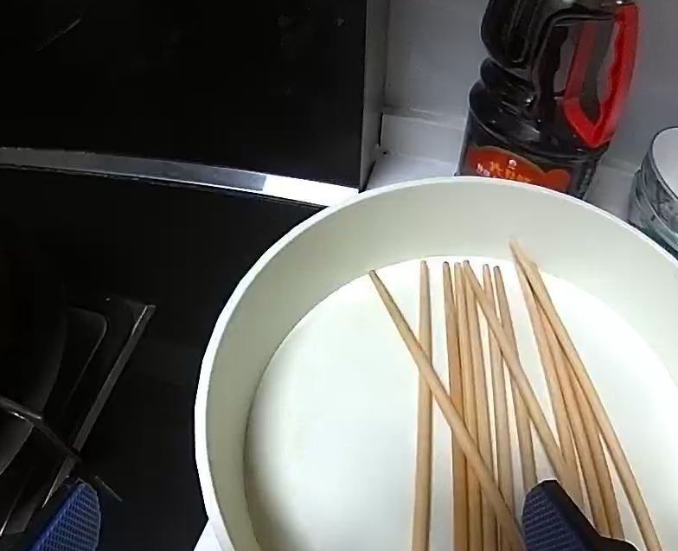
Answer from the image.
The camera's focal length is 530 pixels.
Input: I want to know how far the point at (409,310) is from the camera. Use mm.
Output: Around 311 mm.
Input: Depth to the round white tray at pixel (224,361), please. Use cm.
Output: It's roughly 23.1 cm from the lens.
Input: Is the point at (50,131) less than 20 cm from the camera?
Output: no
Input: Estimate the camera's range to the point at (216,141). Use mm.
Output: About 405 mm from the camera.
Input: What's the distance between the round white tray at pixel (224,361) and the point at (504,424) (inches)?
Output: My estimate is 5.8 in.
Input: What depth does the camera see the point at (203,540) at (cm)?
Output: Depth: 22.9 cm.
